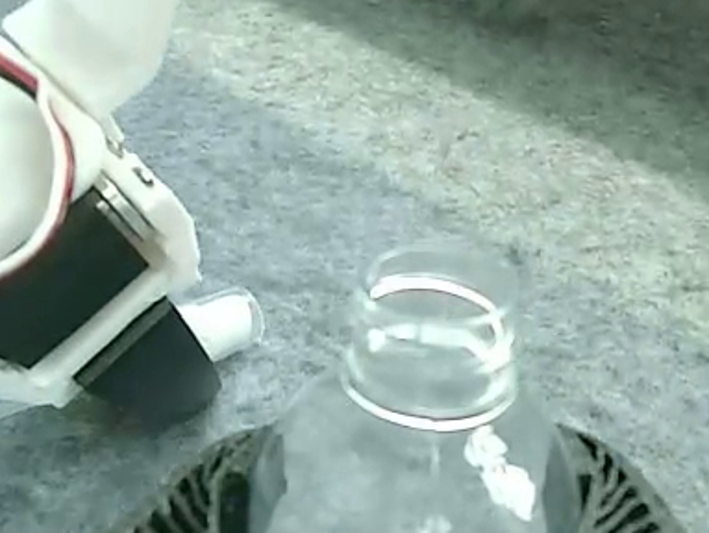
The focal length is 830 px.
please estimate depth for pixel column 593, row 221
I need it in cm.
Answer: That's 28.5 cm.
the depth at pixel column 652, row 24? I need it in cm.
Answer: Maybe 39.3 cm.
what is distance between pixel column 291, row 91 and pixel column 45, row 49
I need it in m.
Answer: I'd say 0.196 m.
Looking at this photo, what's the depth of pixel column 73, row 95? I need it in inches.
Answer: That's 5.9 in.
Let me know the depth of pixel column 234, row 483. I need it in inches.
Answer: Looks like 4.2 in.
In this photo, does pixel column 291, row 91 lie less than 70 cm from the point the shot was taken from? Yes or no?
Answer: yes
